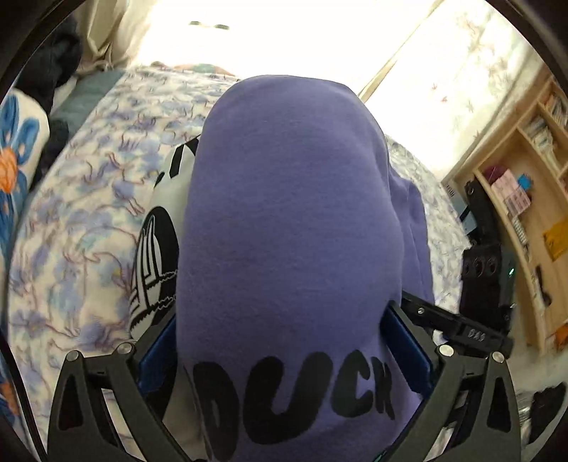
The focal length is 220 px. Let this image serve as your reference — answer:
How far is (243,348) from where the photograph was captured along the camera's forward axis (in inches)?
2.62

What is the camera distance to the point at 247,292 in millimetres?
69

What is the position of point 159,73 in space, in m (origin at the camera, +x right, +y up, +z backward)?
(-0.387, 0.528, -0.452)

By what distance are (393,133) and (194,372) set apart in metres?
1.21

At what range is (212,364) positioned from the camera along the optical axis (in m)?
0.07

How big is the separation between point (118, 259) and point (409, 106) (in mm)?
1216

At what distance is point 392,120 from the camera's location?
87.3 centimetres

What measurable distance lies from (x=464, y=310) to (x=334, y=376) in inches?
9.11

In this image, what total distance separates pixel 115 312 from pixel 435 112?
1.41 metres

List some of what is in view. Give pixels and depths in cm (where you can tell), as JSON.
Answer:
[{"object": "black-and-white printed garment", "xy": [156, 249]}, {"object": "folded purple sweatshirt", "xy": [284, 195], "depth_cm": 7.7}, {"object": "blue-and-white flowered cover", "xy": [89, 195]}, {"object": "blue-flowered pillow", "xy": [18, 149]}]

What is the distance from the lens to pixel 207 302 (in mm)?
69

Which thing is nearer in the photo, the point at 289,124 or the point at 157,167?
the point at 289,124

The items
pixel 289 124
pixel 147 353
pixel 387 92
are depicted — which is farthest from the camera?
pixel 387 92

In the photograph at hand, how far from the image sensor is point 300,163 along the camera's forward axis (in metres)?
0.08

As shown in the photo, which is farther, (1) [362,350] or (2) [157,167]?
(2) [157,167]

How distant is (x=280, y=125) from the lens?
0.270 ft

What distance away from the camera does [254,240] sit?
73 millimetres

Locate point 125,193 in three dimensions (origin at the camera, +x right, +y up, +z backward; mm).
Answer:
(-242, 74, -268)
